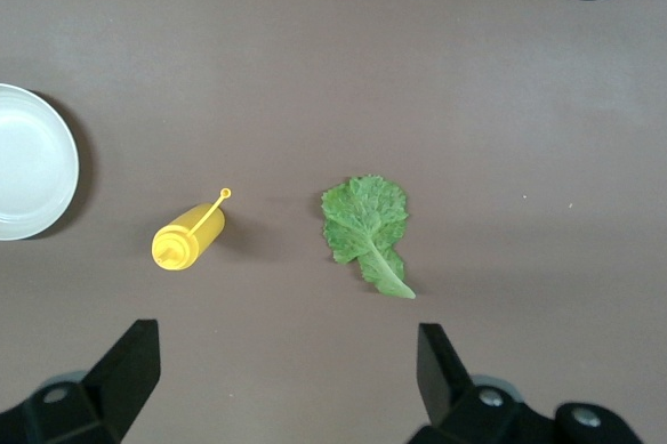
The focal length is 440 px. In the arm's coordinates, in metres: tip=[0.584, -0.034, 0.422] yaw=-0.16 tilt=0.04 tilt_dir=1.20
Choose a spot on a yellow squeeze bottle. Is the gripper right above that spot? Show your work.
Yellow squeeze bottle: at (177, 244)
Where the gripper would land: (308, 191)
Error right in the image ≈ -0.126 m
Error up in the image ≈ -0.033 m
Image right, in the arm's axes = (cos(yaw), sin(yaw)) = (cos(-0.16), sin(-0.16)) = (0.987, -0.159)
Image up, in the arm's axes = (-sin(yaw), cos(yaw)) = (0.159, 0.987)
Move = error right × image right + error up × image up = -0.126 × (0.987, -0.159) + (-0.033) × (0.159, 0.987) = (-0.130, -0.013) m
New position = tip + move = (0.584, -0.034) + (-0.130, -0.013) = (0.454, -0.047) m
Distance to move = √((-0.130)² + (-0.013)²) = 0.131 m
Lined up (within 0.02 m)? 0.131 ≥ 0.02, so no
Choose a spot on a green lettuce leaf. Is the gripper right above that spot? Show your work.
Green lettuce leaf: at (366, 215)
Where the gripper would land: (308, 191)
Error right in the image ≈ 0.075 m
Error up in the image ≈ -0.029 m
Image right, in the arm's axes = (cos(yaw), sin(yaw)) = (cos(-0.16), sin(-0.16)) = (0.987, -0.159)
Image up, in the arm's axes = (-sin(yaw), cos(yaw)) = (0.159, 0.987)
Move = error right × image right + error up × image up = 0.075 × (0.987, -0.159) + (-0.029) × (0.159, 0.987) = (0.069, -0.041) m
New position = tip + move = (0.584, -0.034) + (0.069, -0.041) = (0.653, -0.075) m
Distance to move = √(0.069² + (-0.041)²) = 0.080 m
Lined up (within 0.02 m)? 0.080 ≥ 0.02, so no
